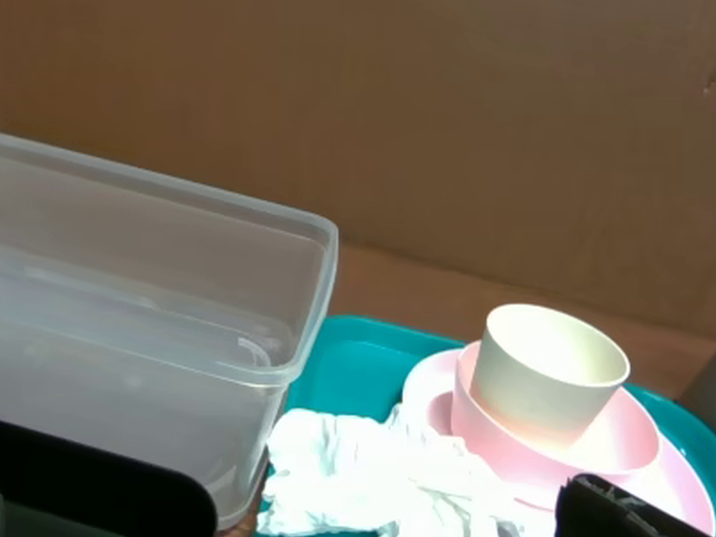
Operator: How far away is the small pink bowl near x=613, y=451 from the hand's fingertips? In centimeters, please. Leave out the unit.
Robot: 28.9
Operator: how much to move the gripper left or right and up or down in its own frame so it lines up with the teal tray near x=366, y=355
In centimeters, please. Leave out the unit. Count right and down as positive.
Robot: (6.2, 16.4)
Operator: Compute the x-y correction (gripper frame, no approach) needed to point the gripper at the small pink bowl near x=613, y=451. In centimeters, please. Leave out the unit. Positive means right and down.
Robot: (18.0, 14.5)
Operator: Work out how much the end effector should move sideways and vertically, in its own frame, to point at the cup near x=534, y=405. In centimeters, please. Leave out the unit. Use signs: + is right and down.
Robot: (13.0, 11.3)
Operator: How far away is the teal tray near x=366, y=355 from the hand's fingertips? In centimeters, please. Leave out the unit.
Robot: 35.1
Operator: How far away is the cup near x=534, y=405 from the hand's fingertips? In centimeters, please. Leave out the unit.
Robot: 24.5
